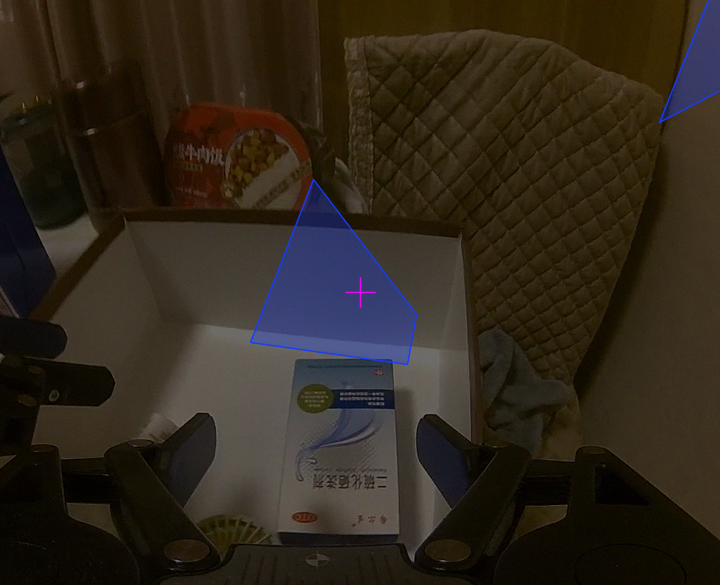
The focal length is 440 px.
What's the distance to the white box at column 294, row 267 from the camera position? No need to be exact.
307mm.
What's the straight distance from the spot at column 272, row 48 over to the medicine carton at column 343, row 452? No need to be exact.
1282mm.
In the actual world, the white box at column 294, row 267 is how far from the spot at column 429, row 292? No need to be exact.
94mm.
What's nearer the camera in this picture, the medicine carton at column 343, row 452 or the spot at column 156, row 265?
The medicine carton at column 343, row 452.
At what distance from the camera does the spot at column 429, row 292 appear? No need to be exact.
308mm.
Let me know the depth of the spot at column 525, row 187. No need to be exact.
518mm.
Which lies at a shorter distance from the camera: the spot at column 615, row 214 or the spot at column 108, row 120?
The spot at column 108, row 120.
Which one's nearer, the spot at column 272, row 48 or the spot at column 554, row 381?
The spot at column 554, row 381.
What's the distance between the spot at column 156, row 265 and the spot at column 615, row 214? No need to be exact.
541mm.
